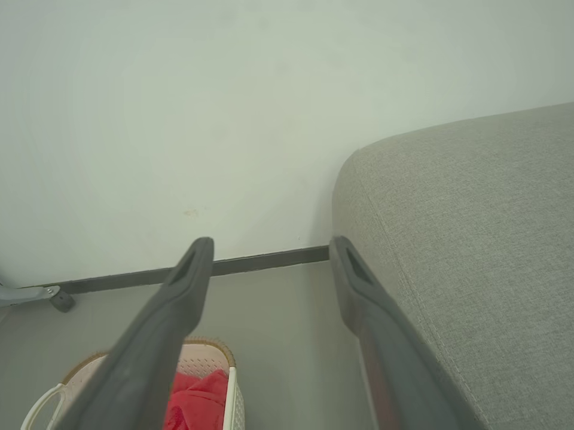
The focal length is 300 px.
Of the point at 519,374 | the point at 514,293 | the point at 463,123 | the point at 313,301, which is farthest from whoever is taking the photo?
the point at 313,301

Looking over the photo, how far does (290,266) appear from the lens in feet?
2.512

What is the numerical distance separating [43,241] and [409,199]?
0.874 meters

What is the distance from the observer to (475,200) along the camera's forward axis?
28.7 cm

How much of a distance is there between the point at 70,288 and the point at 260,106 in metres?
0.772

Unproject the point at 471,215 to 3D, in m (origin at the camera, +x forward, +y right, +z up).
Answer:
(0.273, 0.172, 0.000)

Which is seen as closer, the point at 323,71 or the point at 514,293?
the point at 514,293

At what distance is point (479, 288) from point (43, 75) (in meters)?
0.717

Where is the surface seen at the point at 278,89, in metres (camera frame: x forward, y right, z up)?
(0.523, -0.014, 0.215)

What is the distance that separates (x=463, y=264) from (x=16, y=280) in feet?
3.677

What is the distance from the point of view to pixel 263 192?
64.3 cm

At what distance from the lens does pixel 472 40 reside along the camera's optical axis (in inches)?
18.36

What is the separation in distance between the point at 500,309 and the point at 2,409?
36.53 inches

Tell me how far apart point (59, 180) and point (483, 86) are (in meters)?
0.850

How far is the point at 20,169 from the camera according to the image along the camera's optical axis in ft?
2.045

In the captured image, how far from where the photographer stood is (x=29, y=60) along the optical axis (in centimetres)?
50.5

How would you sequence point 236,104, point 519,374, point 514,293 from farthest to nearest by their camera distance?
point 236,104 → point 514,293 → point 519,374

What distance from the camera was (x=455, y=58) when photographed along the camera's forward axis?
0.482m

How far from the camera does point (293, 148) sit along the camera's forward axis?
584 millimetres

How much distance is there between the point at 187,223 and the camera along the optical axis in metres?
0.697

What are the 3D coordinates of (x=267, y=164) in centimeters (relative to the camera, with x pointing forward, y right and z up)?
(60.6, -3.8, 10.1)

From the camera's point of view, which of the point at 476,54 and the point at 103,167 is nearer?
the point at 476,54

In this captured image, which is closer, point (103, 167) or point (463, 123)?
point (463, 123)
